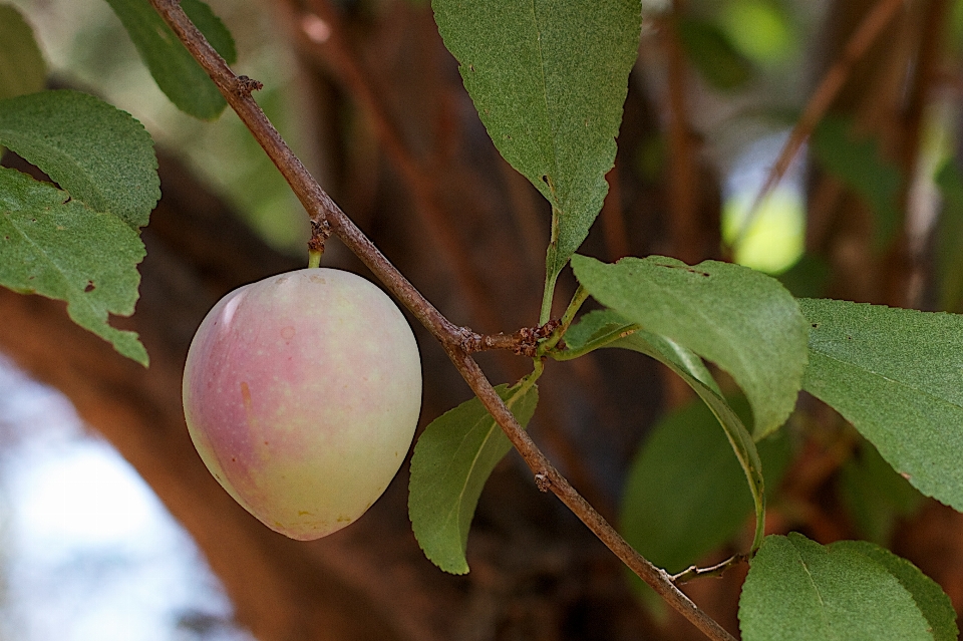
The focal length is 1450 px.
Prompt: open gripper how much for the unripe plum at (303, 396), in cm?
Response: 3.7 centimetres or so.

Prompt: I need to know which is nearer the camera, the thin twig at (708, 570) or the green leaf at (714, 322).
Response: I'd say the green leaf.

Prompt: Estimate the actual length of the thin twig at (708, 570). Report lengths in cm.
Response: close to 1.4 centimetres

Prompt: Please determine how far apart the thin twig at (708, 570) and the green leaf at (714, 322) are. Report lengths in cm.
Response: Around 5.9 centimetres, point to point.

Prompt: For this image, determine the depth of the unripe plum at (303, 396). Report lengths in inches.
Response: Maybe 8.8 inches.

